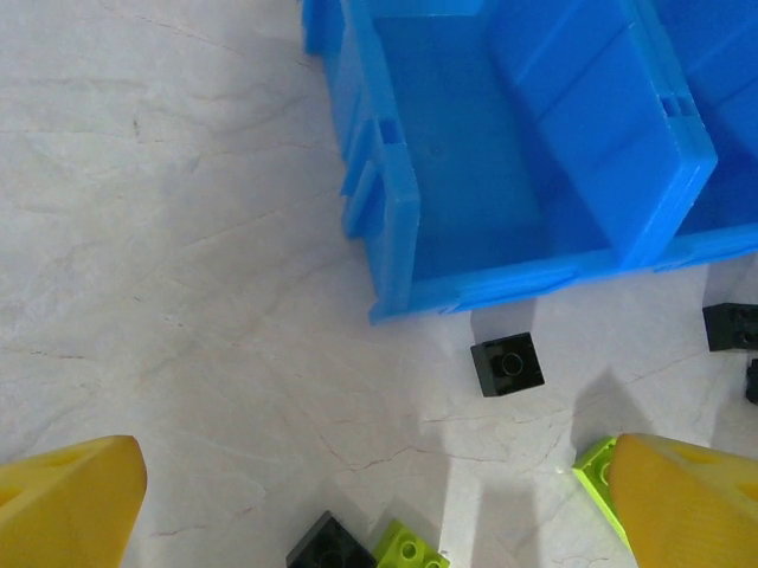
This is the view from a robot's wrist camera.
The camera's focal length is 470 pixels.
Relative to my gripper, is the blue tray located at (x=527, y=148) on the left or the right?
Right
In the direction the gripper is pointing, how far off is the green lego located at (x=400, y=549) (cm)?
Around 8.4 centimetres
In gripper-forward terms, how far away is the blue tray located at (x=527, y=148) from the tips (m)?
Around 0.262 metres
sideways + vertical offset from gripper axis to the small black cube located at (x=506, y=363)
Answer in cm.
7.8 centimetres to the right; 8.8 centimetres down
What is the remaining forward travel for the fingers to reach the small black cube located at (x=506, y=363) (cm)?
Around 15.6 centimetres
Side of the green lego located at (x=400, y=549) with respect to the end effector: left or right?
Right
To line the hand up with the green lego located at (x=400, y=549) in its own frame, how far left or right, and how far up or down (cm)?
1.4 centimetres to the right; 15.1 centimetres down
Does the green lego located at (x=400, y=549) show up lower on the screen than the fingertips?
Yes
